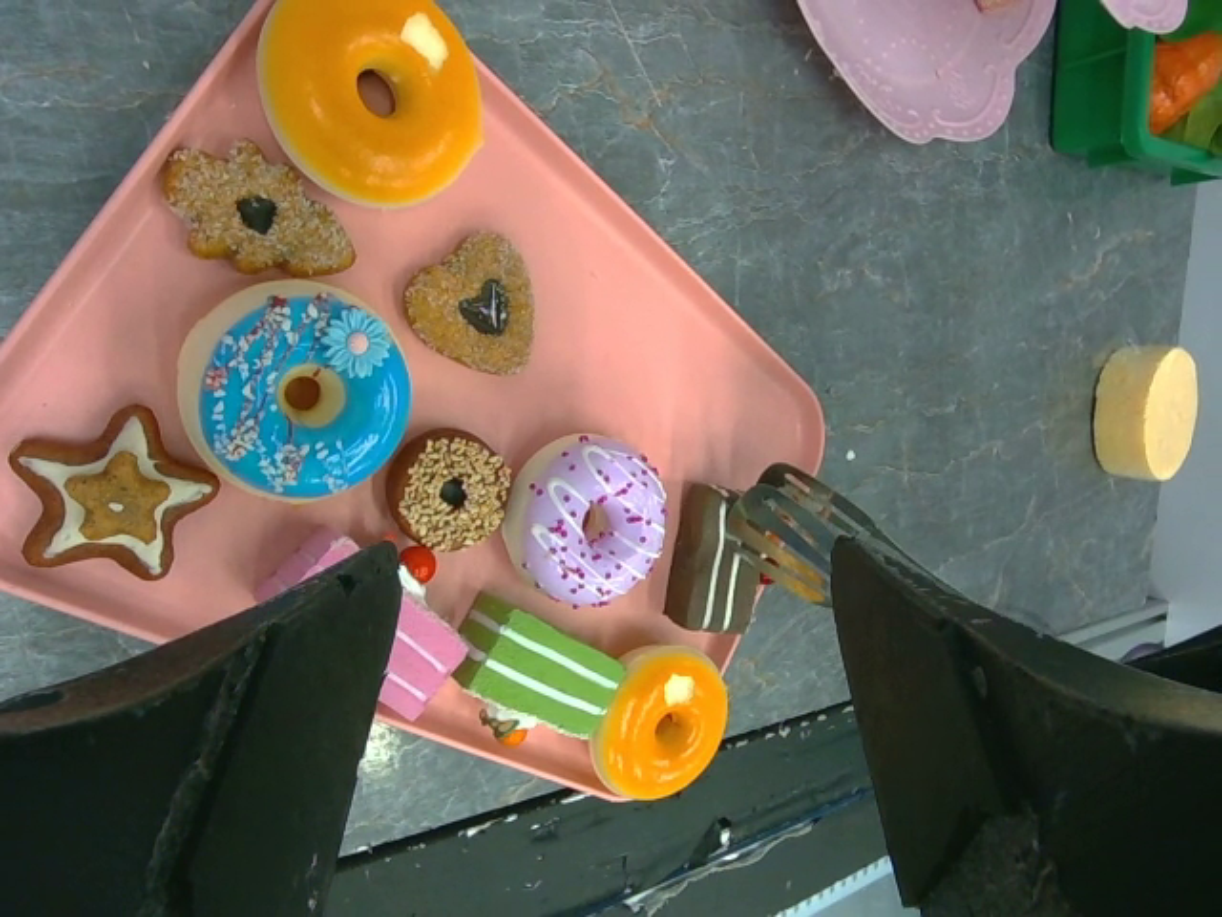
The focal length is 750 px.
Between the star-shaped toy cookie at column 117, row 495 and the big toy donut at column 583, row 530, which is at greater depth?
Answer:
big toy donut
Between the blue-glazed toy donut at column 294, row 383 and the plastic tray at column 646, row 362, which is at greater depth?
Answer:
plastic tray
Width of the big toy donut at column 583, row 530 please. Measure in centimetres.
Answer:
7
